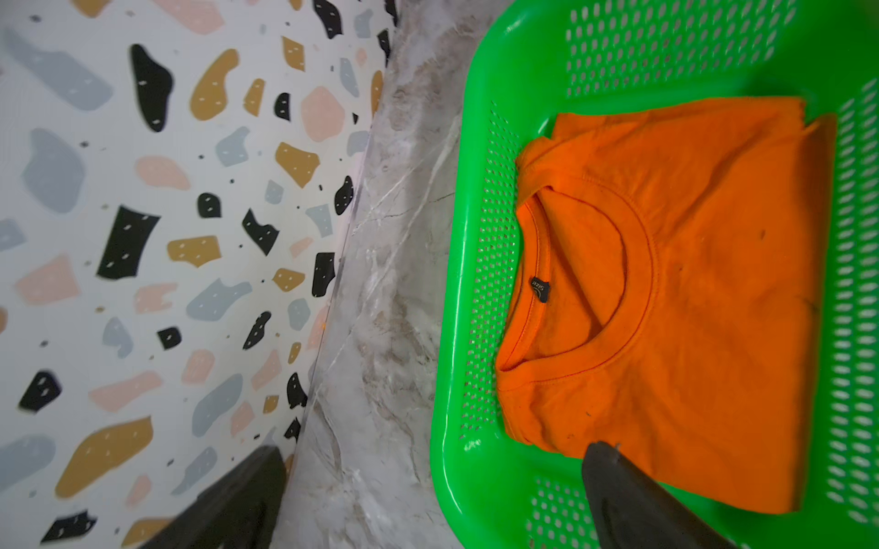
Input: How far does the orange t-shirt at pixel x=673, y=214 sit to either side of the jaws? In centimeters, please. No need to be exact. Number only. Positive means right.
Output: 16
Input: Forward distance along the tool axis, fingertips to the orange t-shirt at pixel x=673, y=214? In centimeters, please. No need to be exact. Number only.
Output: 15
